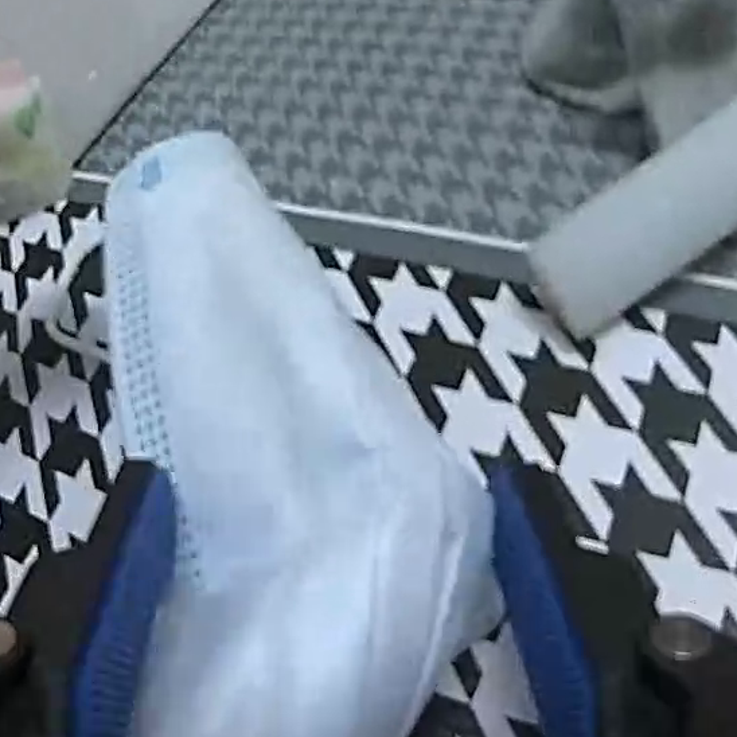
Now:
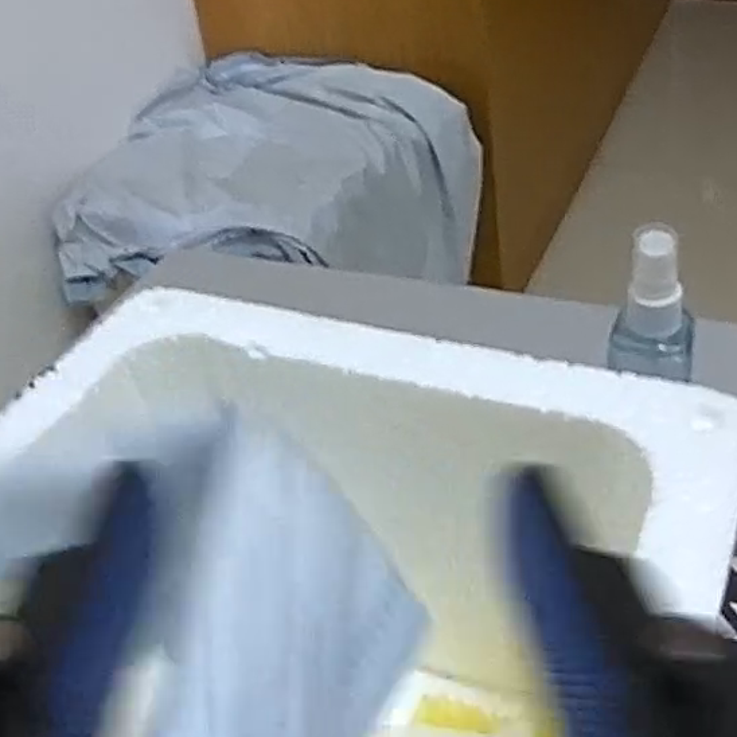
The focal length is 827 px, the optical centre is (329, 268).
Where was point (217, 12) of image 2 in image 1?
out of view
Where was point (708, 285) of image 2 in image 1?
out of view
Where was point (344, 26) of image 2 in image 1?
out of view
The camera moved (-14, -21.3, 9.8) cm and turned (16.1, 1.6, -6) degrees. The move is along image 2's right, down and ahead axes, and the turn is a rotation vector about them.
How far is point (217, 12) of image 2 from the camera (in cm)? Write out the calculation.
In image 1: out of view, so can't triangulate
Estimated depth ≈ 157.7 cm
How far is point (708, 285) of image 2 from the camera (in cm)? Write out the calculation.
In image 1: out of view, so can't triangulate
Estimated depth ≈ 165.7 cm
